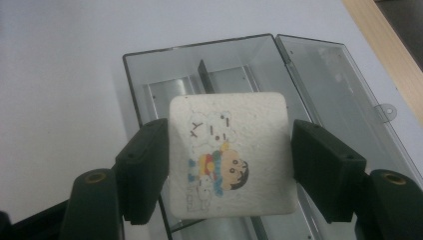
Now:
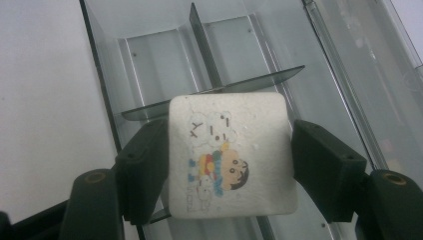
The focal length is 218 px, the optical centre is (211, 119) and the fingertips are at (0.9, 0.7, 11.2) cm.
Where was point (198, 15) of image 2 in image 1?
[205, 66]
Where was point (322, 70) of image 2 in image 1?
[300, 110]
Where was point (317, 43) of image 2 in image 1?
[295, 90]
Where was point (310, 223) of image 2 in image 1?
[298, 235]
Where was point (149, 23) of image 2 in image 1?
[166, 72]
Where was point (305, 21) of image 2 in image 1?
[286, 74]
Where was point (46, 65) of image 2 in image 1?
[83, 105]
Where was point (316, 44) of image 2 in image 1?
[295, 91]
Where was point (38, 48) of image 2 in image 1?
[78, 91]
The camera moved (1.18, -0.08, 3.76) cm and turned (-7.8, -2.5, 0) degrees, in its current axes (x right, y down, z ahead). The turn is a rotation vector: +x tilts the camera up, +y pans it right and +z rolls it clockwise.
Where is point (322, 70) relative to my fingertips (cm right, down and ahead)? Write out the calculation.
Same point in image 1: (300, 110)
Lens distortion: small
With the camera's turn undone = (300, 110) rotated by (7.8, 2.5, 0) degrees = (313, 79)
Parallax in x = 313 - 322 = -9 px, too small to triangulate
Depth ≈ 13.4 cm
Right of the camera = (x - centre x) * depth / focal length = (322 - 211) * 13.4 / 218 = 6.8 cm
Down from the camera = (y - centre y) * depth / focal length = (70 - 119) * 13.4 / 218 = -3.0 cm
Offset = (right, down, depth) - fingertips = (6.8, -3.0, 13.4) - (0.9, 0.7, 11.2) = (5.9, -3.7, 2.2) cm
Is that point where the fingertips would close? no
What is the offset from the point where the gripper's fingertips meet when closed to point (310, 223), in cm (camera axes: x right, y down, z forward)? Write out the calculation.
Same point in image 1: (298, 235)
Lens distortion: small
With the camera's turn undone = (298, 235) rotated by (7.8, 2.5, 0) degrees = (304, 201)
Parallax in y = 201 - 223 = -22 px
Pixels from centre = 201 - 119 = 82 px
Depth = (focal length * move down - pixels from centre * move ahead) / parallax = (218 * (-0.08) - 82 * 3.76) / (-22) = (-17.44 - 308.32) / (-22) = -325.76 / (-22) = 14.8 cm
Right of the camera = (x - centre x) * depth / focal length = (310 - 211) * 14.8 / 218 = 6.7 cm
Down from the camera = (y - centre y) * depth / focal length = (223 - 119) * 14.8 / 218 = 7.1 cm
Offset = (right, down, depth) - fingertips = (6.7, 7.1, 14.8) - (0.9, 0.7, 11.2) = (5.8, 6.4, 3.6) cm
Is that point where the fingertips would close? no
